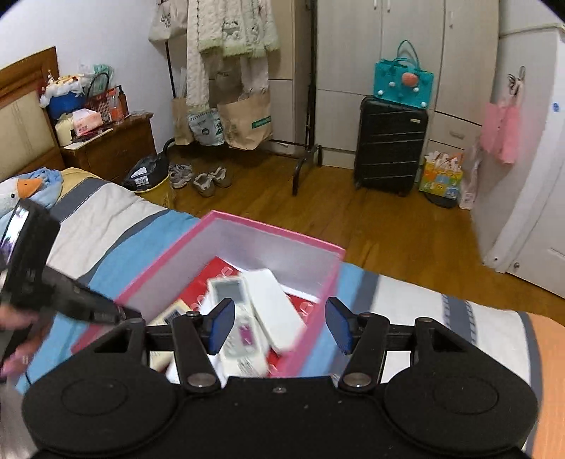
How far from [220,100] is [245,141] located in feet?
1.064

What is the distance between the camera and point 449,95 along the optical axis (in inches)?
41.97

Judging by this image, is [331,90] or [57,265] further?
[331,90]

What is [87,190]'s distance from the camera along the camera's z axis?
68.7 centimetres

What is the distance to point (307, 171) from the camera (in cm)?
159.9

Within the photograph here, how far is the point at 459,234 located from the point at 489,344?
3.623ft

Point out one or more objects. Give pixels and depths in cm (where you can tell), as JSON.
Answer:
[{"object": "nightstand", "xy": [109, 148], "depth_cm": 93.4}, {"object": "black suitcase", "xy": [387, 148], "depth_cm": 123.5}, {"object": "pink box", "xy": [268, 230], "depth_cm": 36.0}, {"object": "screen remote", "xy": [237, 317]}, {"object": "plush toy", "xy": [24, 190]}]

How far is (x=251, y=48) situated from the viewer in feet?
3.564

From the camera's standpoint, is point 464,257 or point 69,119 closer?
point 69,119

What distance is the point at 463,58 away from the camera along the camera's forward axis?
0.886 m

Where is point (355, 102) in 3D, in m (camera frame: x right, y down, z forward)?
(0.440, -0.823, 1.288)

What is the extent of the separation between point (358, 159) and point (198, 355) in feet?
4.745

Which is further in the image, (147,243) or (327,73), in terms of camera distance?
(327,73)

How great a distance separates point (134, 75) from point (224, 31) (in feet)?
2.208

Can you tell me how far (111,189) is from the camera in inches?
27.07

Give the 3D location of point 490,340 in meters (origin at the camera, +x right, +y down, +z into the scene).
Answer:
(0.351, 0.155, 0.308)

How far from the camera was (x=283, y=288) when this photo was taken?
385mm

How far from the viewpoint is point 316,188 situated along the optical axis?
4.749 ft
